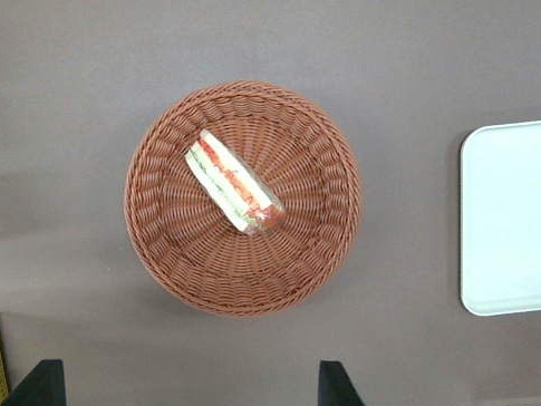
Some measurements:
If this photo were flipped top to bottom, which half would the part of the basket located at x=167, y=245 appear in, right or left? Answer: left
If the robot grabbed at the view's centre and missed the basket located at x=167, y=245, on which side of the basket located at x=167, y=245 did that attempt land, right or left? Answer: right
